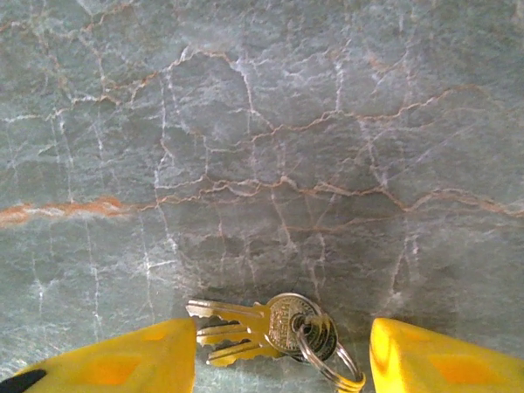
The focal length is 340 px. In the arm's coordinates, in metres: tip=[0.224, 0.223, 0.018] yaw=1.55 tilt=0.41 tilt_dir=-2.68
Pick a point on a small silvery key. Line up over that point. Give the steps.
Small silvery key: pixel (290, 327)
Spot straight below the gripper: (286, 329)
Error right in the image ~ 0.001 m
Error up in the image ~ 0.001 m
Image right, in the arm's axes = (cos(yaw), sin(yaw)) = (cos(1.55), sin(1.55)) = (0.021, 1.000)
Image up, in the arm's axes = (-sin(yaw), cos(yaw)) = (-1.000, 0.021)
Move = error right * image right + error up * image up = 0.001 * (0.021, 1.000) + 0.001 * (-1.000, 0.021) = (-0.001, 0.001) m
Goal = tip + move = (0.224, 0.223) + (-0.001, 0.001) = (0.223, 0.224) m
Distance to move = sqrt((-0.001)**2 + 0.001**2) = 0.001 m
Lined up before moving (within 0.02 m)? 0.001 < 0.02, so yes
